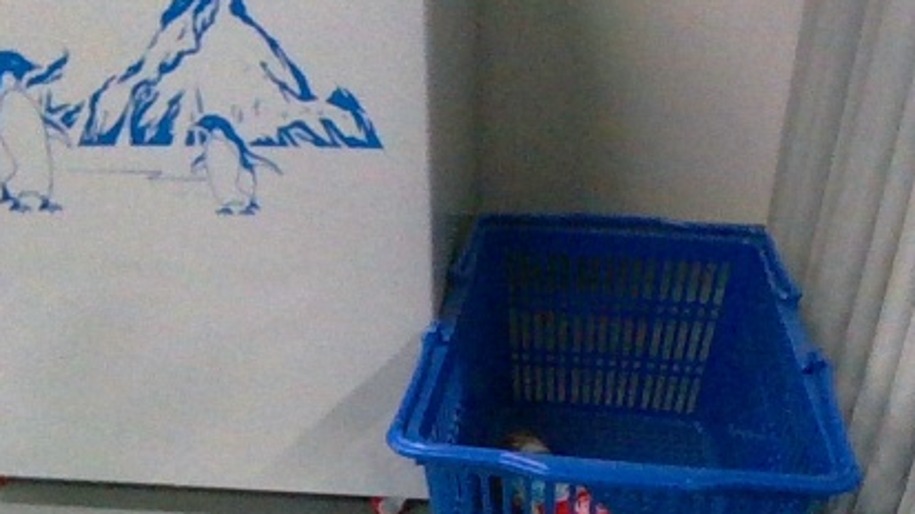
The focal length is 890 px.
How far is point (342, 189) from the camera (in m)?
0.70
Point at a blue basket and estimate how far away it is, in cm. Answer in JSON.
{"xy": [639, 344], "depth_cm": 102.3}
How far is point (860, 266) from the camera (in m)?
0.85
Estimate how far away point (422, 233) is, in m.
0.72
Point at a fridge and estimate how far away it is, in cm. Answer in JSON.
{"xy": [136, 91], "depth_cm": 66.6}
